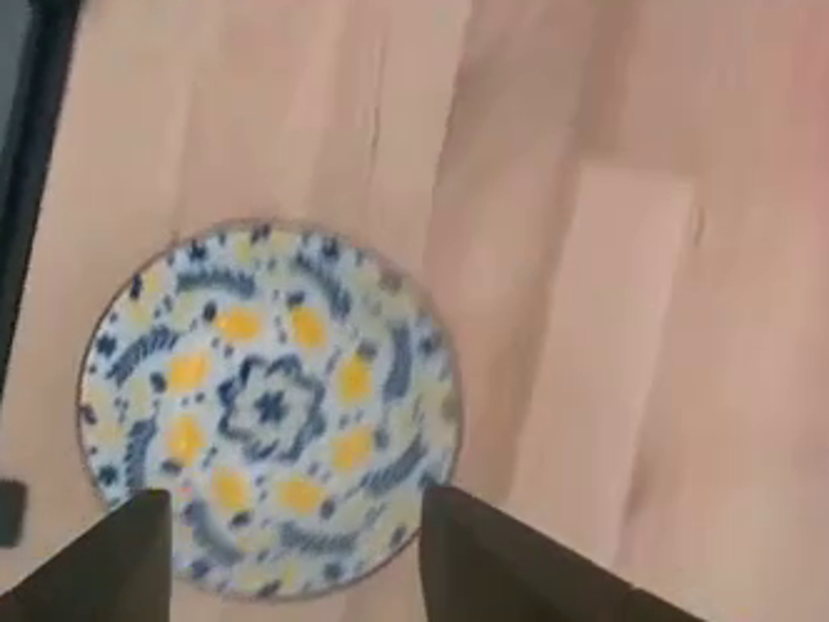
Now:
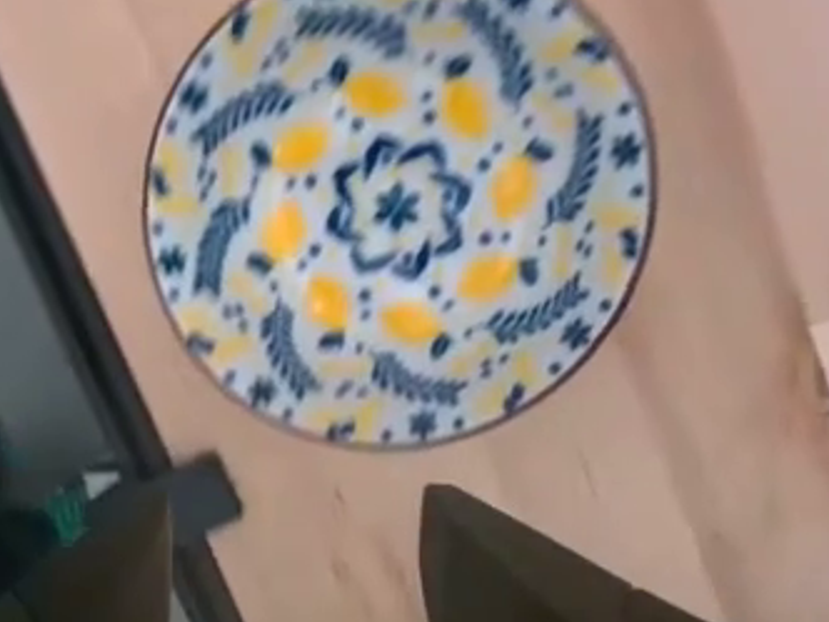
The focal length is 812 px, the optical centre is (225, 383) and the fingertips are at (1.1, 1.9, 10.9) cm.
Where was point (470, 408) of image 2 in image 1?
[237, 577]
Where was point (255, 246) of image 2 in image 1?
[163, 368]
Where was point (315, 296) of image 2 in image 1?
[180, 428]
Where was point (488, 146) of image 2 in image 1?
[353, 410]
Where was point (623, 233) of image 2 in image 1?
[399, 526]
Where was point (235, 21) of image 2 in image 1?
[257, 232]
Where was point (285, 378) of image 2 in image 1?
[127, 475]
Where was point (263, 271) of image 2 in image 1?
[157, 388]
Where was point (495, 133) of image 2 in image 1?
[363, 405]
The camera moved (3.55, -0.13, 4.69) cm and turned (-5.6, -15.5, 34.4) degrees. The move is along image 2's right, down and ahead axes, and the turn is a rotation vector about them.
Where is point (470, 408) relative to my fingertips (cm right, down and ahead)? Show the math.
Match in image 1: (237, 577)
Lens distortion: small
With the camera's turn undone = (237, 577) rotated by (5.6, 15.5, -34.4) degrees = (539, 399)
Disparity in x = 539 - 470 = 69 px
Pixels from centre = 539 - 225 = 314 px
Depth = (focal length · move right - pixels from centre · move ahead) / disparity = (812 · 3.55 - 314 · 4.69) / 69 = (2882.6 - 1472.66) / 69 = 1409.94 / 69 = 20.4 cm
Right of the camera = (x - centre x) · depth / focal length = (470 - 225) · 20.4 / 812 = 6.2 cm
Down from the camera = (y - centre y) · depth / focal length = (408 - 383) · 20.4 / 812 = 0.6 cm
Offset = (right, down, depth) - fingertips = (6.2, 0.6, 20.4) - (1.1, 1.9, 10.9) = (5.1, -1.3, 9.5) cm
Would closing now pinch that exact spot? no
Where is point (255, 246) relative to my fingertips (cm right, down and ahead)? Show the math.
Match in image 1: (163, 368)
Lens distortion: small
With the camera's turn undone = (163, 368) rotated by (5.6, 15.5, -34.4) degrees = (351, 265)
Disparity in x = 351 - 255 = 96 px
Pixels from centre = 351 - 225 = 126 px
Depth = (focal length · move right - pixels from centre · move ahead) / disparity = (812 · 3.55 - 126 · 4.69) / 96 = (2882.6 - 590.94) / 96 = 2291.66 / 96 = 23.9 cm
Right of the camera = (x - centre x) · depth / focal length = (255 - 225) · 23.9 / 812 = 0.9 cm
Down from the camera = (y - centre y) · depth / focal length = (246 - 383) · 23.9 / 812 = -4.0 cm
Offset = (right, down, depth) - fingertips = (0.9, -4.0, 23.9) - (1.1, 1.9, 10.9) = (-0.2, -5.9, 13.0) cm
Would closing now pinch that exact spot? no
